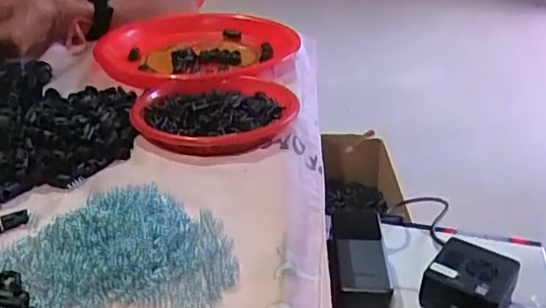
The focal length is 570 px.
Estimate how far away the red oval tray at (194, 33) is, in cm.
76.2
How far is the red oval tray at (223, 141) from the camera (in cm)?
58.3
